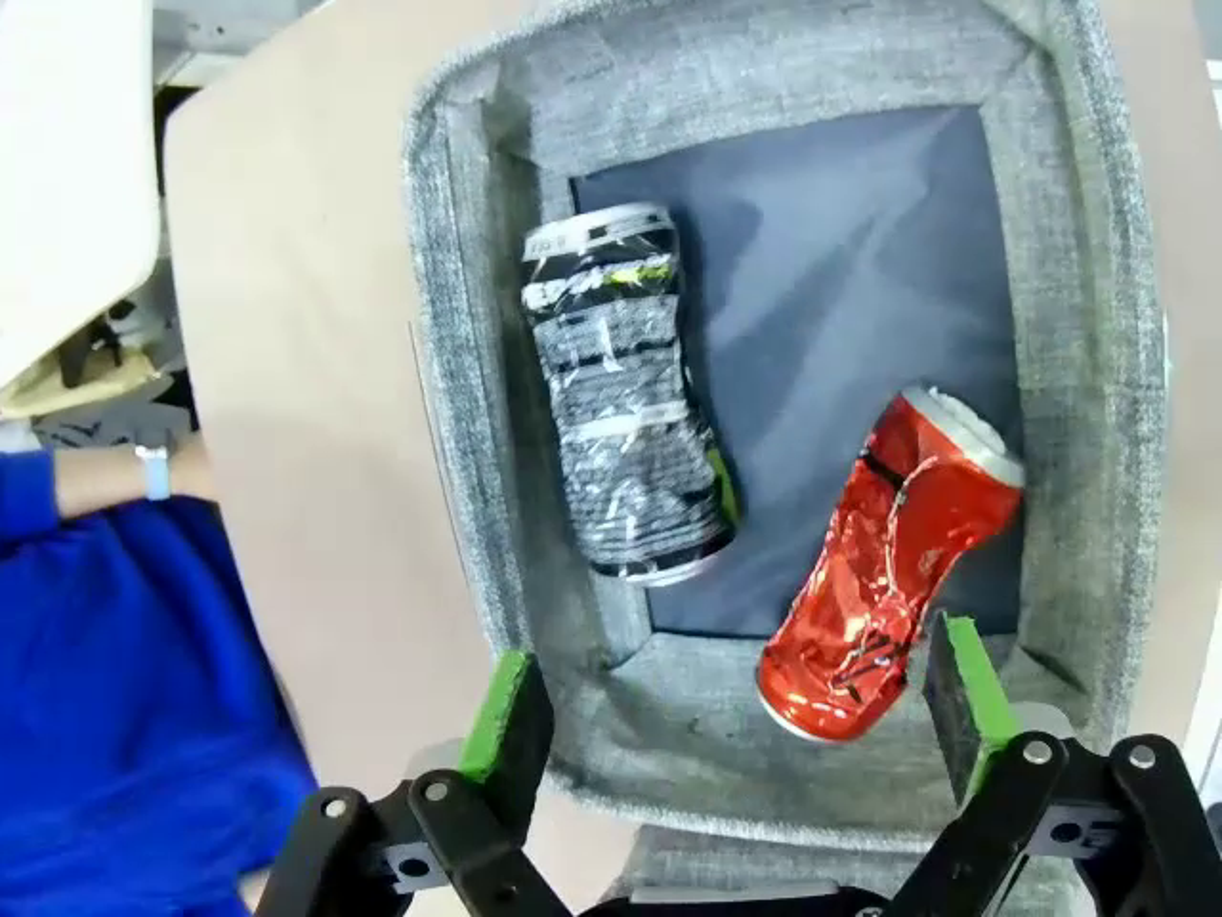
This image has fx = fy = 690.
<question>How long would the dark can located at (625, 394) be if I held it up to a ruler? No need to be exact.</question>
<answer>I'd put the dark can located at (625, 394) at 13 cm.</answer>
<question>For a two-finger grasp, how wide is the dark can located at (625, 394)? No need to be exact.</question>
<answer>Around 5 cm across.</answer>
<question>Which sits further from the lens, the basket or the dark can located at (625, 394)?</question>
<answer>The dark can.</answer>
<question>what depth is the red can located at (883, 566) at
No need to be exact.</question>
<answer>22 cm or so.</answer>
